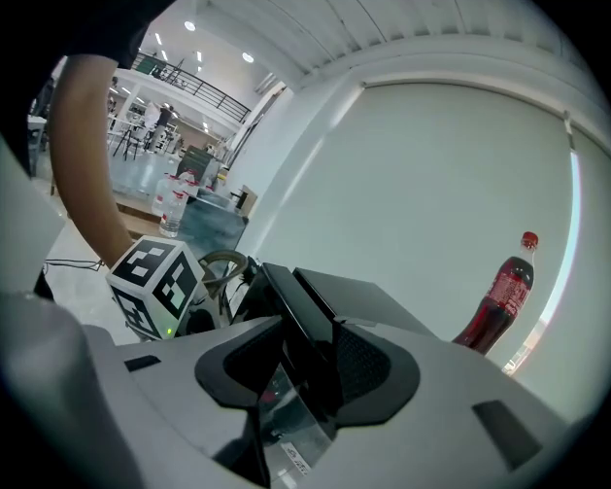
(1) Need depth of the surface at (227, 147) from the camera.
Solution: 449.0 centimetres.
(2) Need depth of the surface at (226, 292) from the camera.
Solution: 118.0 centimetres.
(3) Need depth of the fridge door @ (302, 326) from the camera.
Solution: 10.8 centimetres.
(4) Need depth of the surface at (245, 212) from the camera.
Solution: 126.7 centimetres.
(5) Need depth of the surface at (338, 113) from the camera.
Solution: 104.7 centimetres.
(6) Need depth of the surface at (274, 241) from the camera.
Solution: 123.3 centimetres.
